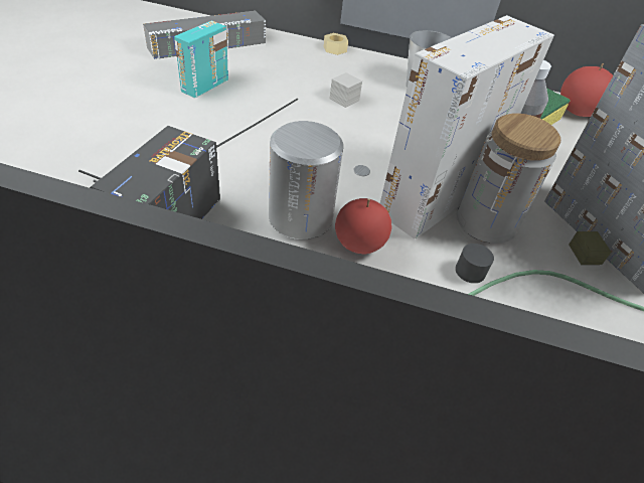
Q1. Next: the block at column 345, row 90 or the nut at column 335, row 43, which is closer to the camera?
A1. the block

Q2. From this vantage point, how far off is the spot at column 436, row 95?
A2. 45.4 centimetres

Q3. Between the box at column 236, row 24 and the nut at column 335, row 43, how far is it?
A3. 17.0 centimetres

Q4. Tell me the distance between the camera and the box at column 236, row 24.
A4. 83.0 centimetres

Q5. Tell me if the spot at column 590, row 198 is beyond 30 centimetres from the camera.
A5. yes

